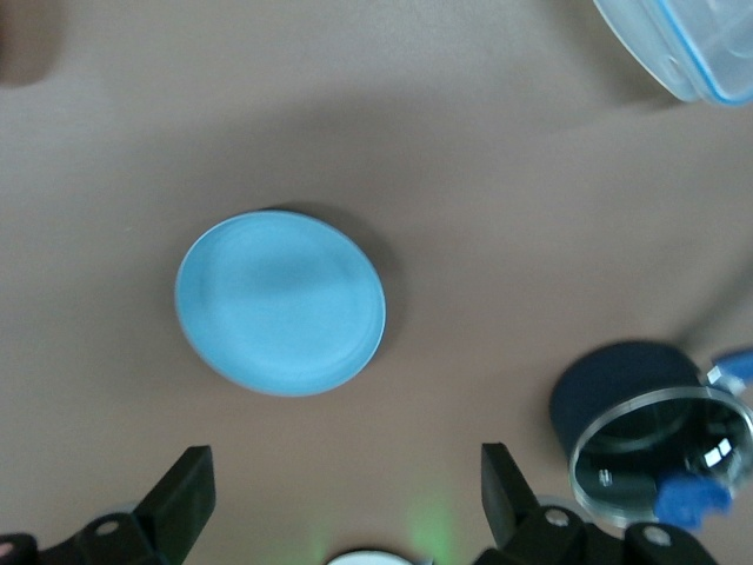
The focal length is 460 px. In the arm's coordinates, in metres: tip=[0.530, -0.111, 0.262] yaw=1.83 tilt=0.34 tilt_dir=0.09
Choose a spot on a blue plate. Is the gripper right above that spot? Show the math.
Blue plate: pixel (280, 301)
Going straight down, the gripper lands at: (381, 217)
Error right in the picture ≈ -0.100 m
Error up in the picture ≈ -0.086 m
Picture right, in the arm's axes = (cos(yaw), sin(yaw)) = (cos(1.83), sin(1.83)) = (-0.256, 0.967)
Picture up, in the arm's axes = (-sin(yaw), cos(yaw)) = (-0.967, -0.256)
Move = error right * picture right + error up * picture up = -0.100 * (-0.256, 0.967) + (-0.086) * (-0.967, -0.256) = (0.109, -0.075) m
New position = tip + move = (0.530, -0.111) + (0.109, -0.075) = (0.639, -0.186) m
Length of the move = sqrt(0.109^2 + (-0.075)^2) = 0.132 m
Lined up (within 0.02 m)? 0.132 >= 0.02, so no
